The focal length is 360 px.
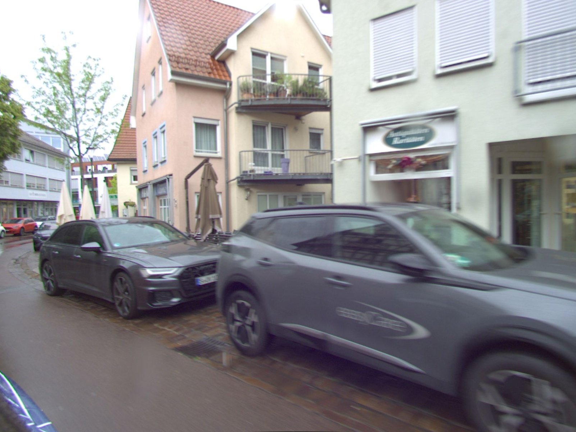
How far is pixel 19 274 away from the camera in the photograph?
1104 cm

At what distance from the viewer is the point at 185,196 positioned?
13.1m

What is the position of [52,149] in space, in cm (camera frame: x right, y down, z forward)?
(-3016, -822, 4701)

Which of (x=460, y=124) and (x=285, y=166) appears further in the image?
(x=285, y=166)

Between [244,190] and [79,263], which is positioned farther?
[244,190]

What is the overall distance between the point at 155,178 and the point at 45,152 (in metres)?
34.1

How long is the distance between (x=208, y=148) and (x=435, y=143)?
9.72m

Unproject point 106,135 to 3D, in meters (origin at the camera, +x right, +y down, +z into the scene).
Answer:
(-5.56, -2.41, 11.20)

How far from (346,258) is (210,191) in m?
7.84

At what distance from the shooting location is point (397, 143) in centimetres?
708

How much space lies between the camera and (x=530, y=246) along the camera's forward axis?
320 centimetres

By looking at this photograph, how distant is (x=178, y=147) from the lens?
43.6 ft

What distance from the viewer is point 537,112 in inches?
227

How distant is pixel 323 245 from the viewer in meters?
3.14

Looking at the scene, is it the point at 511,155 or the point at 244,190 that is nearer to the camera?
the point at 511,155

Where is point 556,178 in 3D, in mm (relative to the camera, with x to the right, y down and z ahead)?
(5770, -778, 7542)

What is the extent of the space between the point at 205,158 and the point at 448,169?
9.56 m

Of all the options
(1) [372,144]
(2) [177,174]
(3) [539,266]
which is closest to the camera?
(3) [539,266]

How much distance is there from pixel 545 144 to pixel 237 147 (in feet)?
32.3

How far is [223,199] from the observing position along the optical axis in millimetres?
14224

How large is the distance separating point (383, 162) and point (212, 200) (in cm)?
617

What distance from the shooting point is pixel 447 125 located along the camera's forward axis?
6585 mm

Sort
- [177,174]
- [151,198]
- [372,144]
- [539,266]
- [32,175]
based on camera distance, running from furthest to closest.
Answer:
1. [32,175]
2. [151,198]
3. [177,174]
4. [372,144]
5. [539,266]
